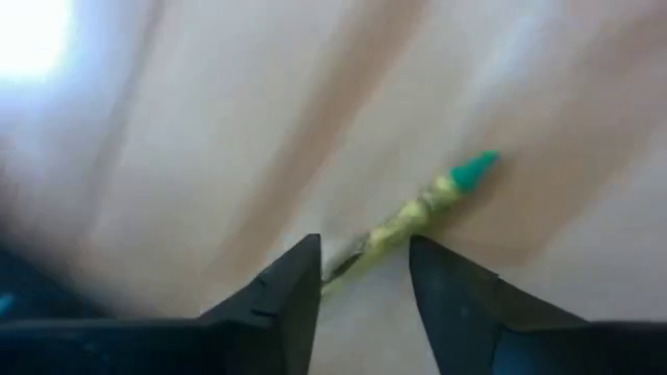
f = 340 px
pixel (x=355, y=200) z-depth (mm):
112
viewer distance to pixel (x=266, y=158) (mm):
115
real distance pixel (x=210, y=289) to pixel (x=355, y=200) (mm):
75
camera-to-pixel (x=418, y=175) distance (mm):
104
distance camera to pixel (x=365, y=165) (mm):
107
